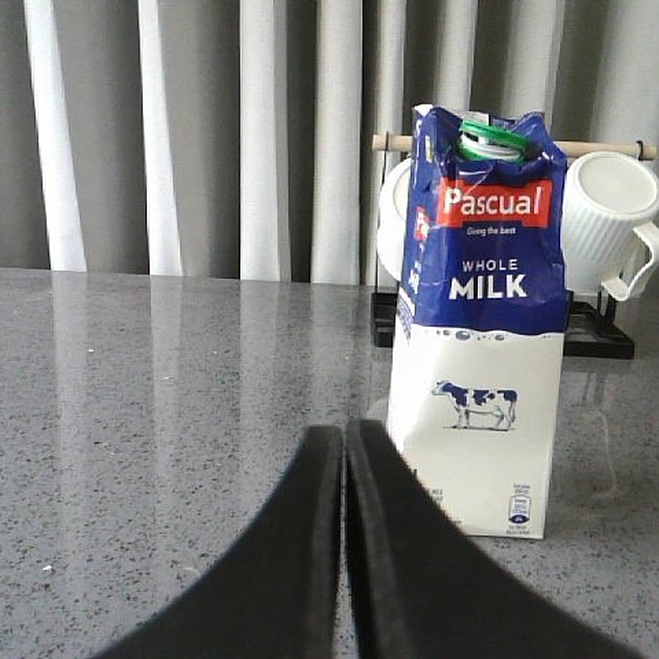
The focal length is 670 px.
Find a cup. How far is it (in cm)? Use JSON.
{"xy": [613, 198], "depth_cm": 52.4}
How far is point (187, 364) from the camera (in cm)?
52.8
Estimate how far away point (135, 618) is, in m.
0.272
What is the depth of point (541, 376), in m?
0.300
